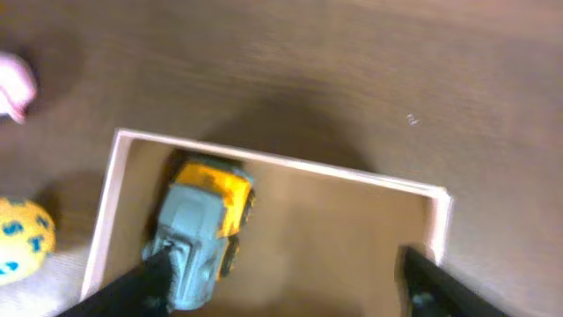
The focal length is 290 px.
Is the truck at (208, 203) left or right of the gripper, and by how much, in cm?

Probably 4.8 cm to the left.

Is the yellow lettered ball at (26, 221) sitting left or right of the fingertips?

Left, as far as I can tell.

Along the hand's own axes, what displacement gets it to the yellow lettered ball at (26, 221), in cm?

The gripper should go 20.0 cm to the left, 6.7 cm down and 10.9 cm forward.

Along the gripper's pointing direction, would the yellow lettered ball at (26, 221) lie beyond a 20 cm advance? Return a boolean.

false

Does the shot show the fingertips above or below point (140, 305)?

In the shot, the fingertips are above point (140, 305).

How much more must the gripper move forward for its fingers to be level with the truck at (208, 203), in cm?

Approximately 8.8 cm.

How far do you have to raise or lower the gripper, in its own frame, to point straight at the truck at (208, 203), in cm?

The up/down offset of the truck at (208, 203) from the tool axis, in the gripper's frame, is 3.6 cm down.

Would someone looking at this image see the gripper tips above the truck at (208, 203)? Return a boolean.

False.

